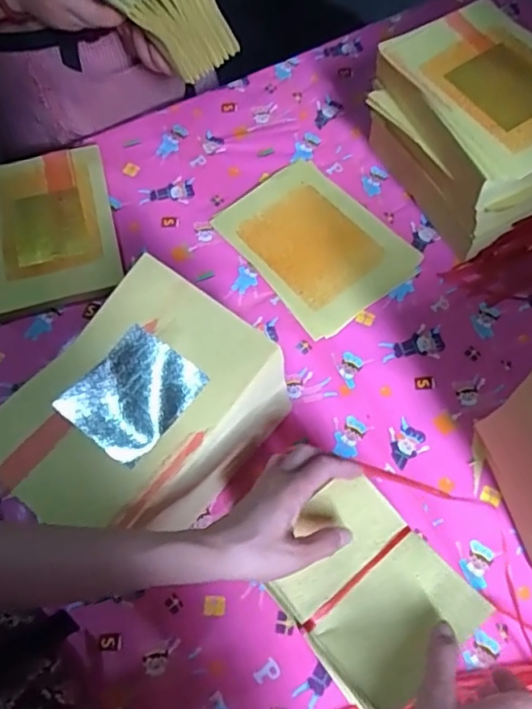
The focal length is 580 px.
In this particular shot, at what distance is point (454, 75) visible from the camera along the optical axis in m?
0.633

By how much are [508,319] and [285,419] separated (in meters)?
0.295

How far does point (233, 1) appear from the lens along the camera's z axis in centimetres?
141.1

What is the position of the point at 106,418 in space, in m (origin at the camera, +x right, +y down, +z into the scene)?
(-0.133, 0.054, 0.491)

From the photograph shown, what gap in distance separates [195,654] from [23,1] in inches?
27.54

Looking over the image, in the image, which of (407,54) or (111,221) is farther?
(111,221)

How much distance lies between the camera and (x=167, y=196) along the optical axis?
78.5 cm

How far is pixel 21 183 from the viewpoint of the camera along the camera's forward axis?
30.63 inches

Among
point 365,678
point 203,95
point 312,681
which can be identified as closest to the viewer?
point 365,678

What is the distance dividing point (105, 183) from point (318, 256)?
1.006 ft

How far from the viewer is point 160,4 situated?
0.598 metres

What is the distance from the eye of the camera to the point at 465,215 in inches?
25.67

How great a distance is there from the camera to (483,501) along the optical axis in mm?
604

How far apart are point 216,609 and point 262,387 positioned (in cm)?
23.7

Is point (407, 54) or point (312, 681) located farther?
point (407, 54)

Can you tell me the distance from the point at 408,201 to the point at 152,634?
59.4 centimetres

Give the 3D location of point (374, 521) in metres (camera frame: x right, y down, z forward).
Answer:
(0.092, 0.141, 0.483)

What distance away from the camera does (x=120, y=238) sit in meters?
0.773

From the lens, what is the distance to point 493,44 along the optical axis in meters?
0.639

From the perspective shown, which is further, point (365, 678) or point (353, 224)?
point (353, 224)

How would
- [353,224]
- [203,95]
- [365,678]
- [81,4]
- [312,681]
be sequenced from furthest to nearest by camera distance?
[203,95] > [353,224] > [81,4] > [312,681] > [365,678]

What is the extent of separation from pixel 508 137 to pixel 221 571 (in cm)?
51.8

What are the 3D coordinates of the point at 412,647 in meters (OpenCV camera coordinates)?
(0.112, 0.224, 0.434)
